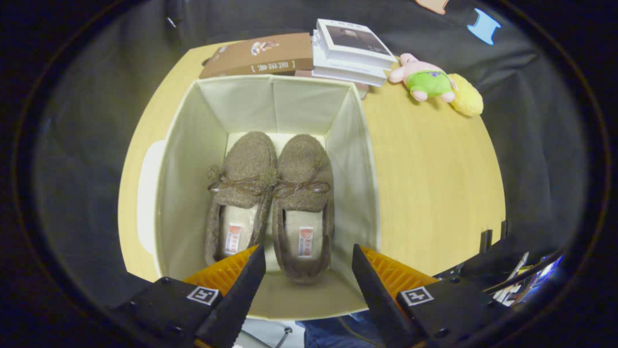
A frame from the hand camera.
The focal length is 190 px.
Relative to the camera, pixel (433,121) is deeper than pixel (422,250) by 0.114 meters.
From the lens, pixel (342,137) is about 0.240 meters away.
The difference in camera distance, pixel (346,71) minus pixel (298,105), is 0.091 meters.
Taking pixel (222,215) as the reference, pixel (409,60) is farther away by 0.193 meters.
